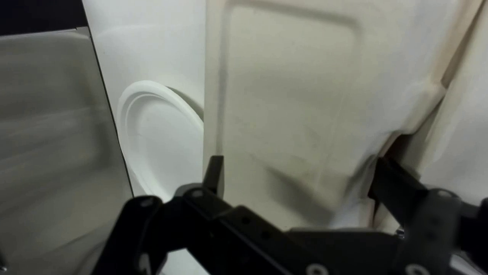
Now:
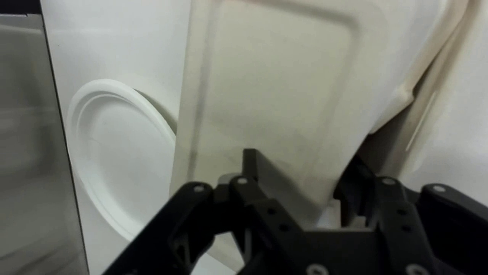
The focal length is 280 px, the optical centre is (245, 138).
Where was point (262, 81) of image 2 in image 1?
[273, 82]
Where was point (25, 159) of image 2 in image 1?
[86, 153]
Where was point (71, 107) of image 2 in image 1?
[119, 106]
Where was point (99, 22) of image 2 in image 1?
[136, 27]
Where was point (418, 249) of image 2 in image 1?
on the gripper
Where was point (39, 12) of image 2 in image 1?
[86, 22]
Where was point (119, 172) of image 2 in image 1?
[164, 163]
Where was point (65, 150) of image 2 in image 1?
[118, 144]
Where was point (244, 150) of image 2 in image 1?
moved
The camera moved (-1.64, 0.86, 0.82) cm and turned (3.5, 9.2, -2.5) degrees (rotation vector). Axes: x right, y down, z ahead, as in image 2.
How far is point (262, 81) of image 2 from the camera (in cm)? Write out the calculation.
Same point in image 1: (273, 82)
Lens distortion: small
With the camera's turn undone = (273, 82) rotated by (-3.5, -9.2, 2.5) degrees = (230, 100)
Disparity in x = 230 − 262 = -32 px
Pixels from centre = 230 − 245 = -15 px
Depth = (focal length × move right − pixels from centre × move ahead) / disparity = (280 × (-1.64) − (-15) × 0.82) / (-32) = (-459.2 − (-12.3)) / (-32) = -446.9 / (-32) = 14.0 cm
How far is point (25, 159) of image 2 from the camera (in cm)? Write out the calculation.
Same point in image 1: (86, 153)
Lens distortion: small
With the camera's turn undone = (86, 153) rotated by (-3.5, -9.2, 2.5) degrees = (18, 164)
Disparity in x = 18 − 25 = -7 px, too small to triangulate
Estimated depth ≈ 40.5 cm
